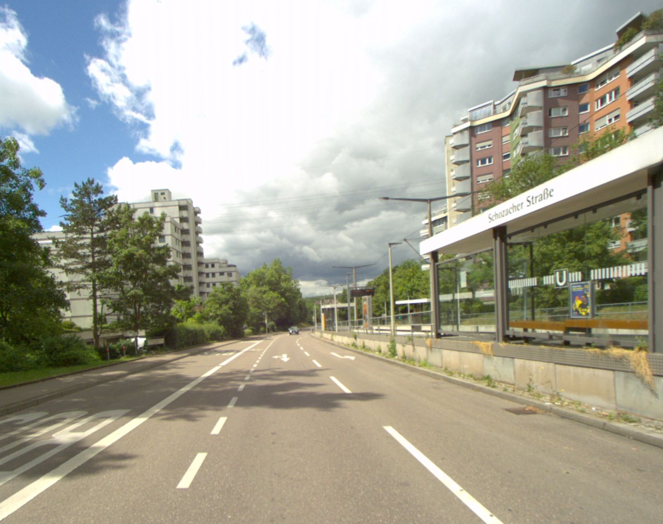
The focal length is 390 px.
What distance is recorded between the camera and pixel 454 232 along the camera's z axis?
11035 mm

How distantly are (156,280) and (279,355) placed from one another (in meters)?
10.0

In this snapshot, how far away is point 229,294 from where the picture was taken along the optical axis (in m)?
48.4

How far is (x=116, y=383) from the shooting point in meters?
11.2

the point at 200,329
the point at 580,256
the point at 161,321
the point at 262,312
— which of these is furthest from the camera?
the point at 262,312

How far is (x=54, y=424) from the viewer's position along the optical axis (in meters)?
6.22

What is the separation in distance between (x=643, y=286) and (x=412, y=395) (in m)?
4.60

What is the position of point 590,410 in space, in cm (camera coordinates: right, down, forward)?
(400, 237, 645)

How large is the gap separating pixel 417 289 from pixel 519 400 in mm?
59282

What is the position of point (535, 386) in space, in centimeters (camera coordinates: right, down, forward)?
(382, 242, 777)

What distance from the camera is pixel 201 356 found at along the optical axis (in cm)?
2225

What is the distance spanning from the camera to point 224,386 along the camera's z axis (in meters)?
10.5

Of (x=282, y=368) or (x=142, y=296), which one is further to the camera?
(x=142, y=296)

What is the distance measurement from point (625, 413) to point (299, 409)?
16.6 ft

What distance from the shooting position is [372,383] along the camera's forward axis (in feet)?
35.9

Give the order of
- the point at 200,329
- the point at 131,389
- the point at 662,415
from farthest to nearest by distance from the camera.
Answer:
the point at 200,329 > the point at 131,389 > the point at 662,415

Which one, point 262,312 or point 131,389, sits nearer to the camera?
point 131,389

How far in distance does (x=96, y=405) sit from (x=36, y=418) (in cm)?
135

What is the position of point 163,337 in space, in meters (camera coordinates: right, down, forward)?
(-12.56, 5.50, 26.75)

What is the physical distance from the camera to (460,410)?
7.35 m

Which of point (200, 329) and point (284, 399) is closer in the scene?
point (284, 399)

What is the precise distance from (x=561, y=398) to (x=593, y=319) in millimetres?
17208

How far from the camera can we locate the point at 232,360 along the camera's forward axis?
61.2 feet
